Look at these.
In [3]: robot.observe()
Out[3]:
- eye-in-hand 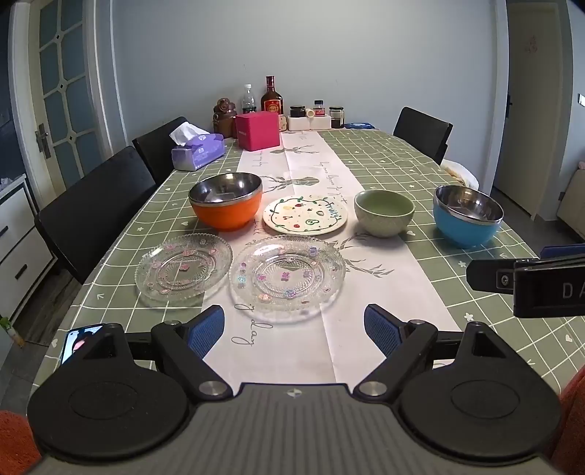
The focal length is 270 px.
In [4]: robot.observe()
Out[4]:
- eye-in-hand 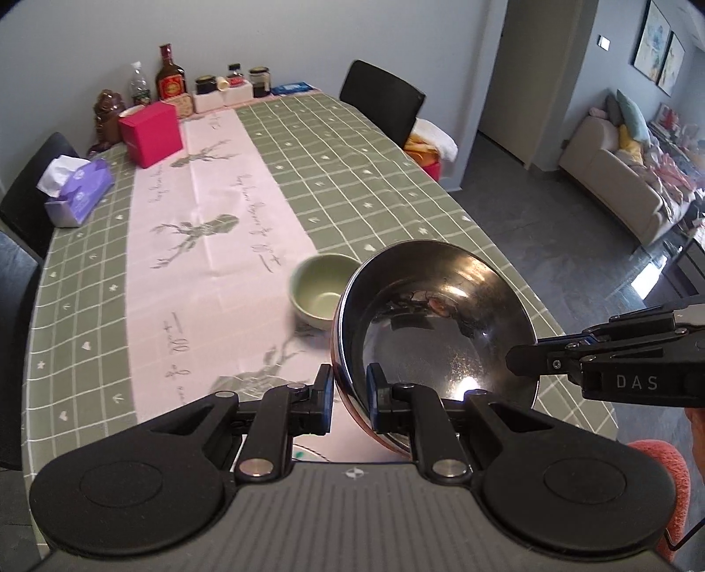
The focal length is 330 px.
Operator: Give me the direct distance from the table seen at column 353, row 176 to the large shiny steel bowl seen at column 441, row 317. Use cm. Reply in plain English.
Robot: Straight line: 48.3 cm.
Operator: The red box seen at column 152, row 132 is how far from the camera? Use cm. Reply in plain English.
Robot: Roughly 57.7 cm from the viewpoint.
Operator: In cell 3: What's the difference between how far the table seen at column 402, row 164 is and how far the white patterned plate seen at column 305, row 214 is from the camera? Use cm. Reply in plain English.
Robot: 22.9 cm.
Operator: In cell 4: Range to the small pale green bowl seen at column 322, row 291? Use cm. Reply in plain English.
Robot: Estimated at 41.4 cm.
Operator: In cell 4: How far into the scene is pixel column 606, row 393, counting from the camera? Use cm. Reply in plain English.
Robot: It's 10.3 cm away.
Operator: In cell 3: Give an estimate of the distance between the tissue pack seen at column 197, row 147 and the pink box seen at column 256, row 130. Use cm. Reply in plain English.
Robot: I'd say 21.6 cm.
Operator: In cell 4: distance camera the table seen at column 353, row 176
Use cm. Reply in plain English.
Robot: It's roughly 60.8 cm from the lens.
